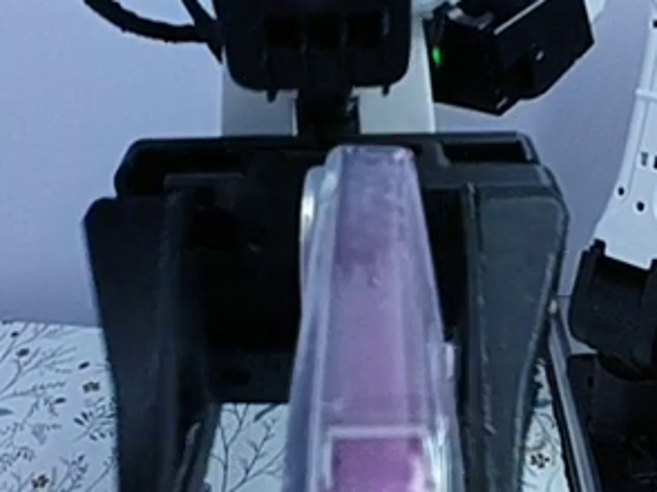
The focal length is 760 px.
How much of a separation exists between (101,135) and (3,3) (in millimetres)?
165

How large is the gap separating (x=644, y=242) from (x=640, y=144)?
62 mm

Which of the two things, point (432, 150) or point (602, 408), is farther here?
point (602, 408)

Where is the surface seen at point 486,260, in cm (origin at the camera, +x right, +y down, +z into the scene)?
(3.0, 0.3, 14.6)

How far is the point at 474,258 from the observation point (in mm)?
146

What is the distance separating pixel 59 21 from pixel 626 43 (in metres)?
0.53

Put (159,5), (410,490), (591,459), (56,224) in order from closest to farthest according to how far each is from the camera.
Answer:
(410,490), (591,459), (159,5), (56,224)

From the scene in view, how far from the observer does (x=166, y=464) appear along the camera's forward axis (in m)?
0.13

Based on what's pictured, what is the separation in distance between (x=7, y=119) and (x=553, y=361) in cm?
57.1

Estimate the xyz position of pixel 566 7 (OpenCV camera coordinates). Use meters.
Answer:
(0.089, -0.087, 0.263)

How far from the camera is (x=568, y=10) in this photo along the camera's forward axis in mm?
265

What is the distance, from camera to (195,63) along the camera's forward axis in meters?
0.67

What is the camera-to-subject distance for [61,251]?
2.545 ft

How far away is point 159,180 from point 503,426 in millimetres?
96

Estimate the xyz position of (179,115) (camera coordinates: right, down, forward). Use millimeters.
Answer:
(-139, -120, 695)

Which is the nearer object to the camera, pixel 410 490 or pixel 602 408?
pixel 410 490

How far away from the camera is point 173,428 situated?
0.435ft

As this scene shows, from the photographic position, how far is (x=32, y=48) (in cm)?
68.8

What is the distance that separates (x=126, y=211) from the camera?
0.16 metres

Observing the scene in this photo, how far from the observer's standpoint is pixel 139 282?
0.481ft

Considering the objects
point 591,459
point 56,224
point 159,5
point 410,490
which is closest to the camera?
point 410,490

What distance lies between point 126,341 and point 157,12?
57.6 centimetres
